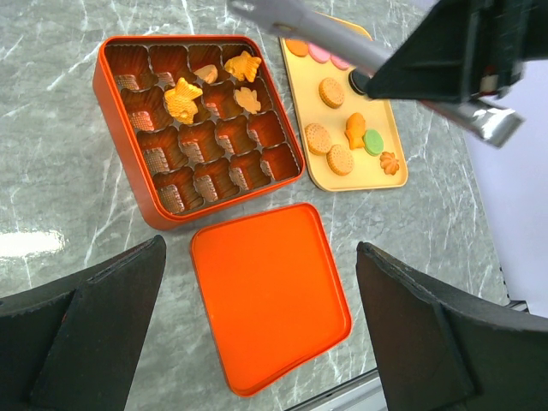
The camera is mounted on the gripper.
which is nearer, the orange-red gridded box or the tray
the orange-red gridded box
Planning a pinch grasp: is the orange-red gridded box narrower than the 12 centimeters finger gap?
no
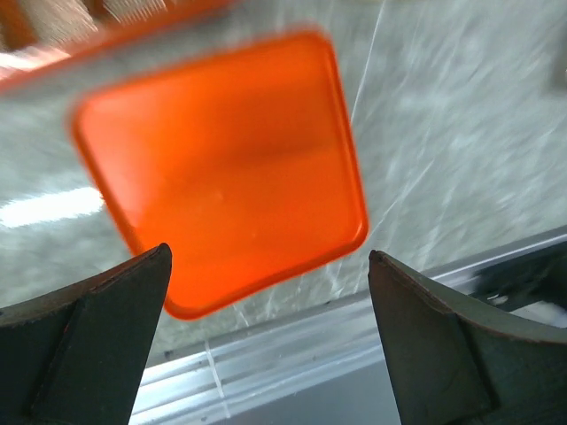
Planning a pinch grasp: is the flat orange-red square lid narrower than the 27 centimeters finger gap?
yes
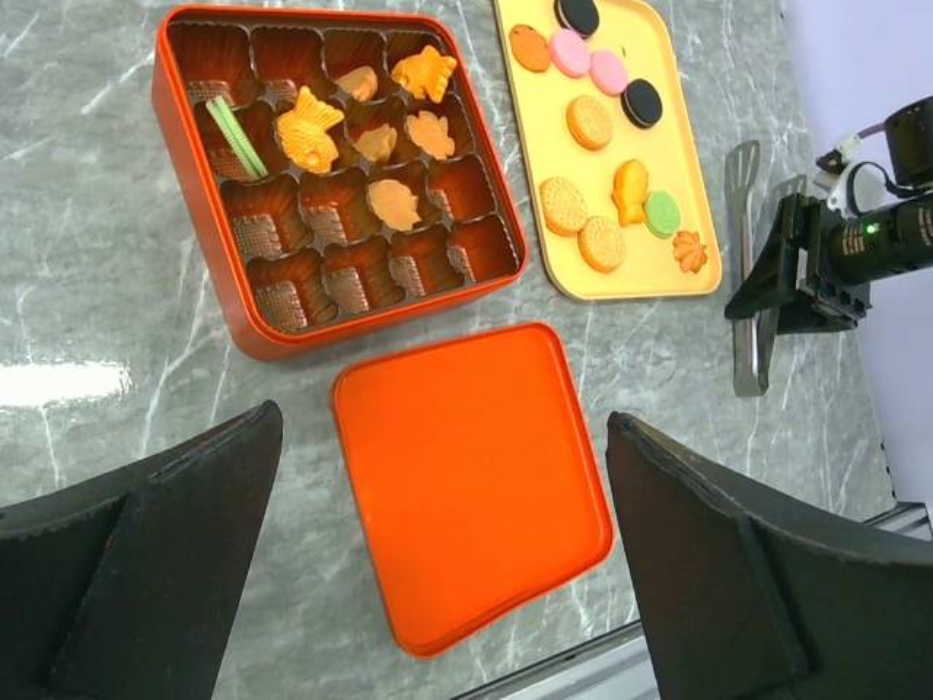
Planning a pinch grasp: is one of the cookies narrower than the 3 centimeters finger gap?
no
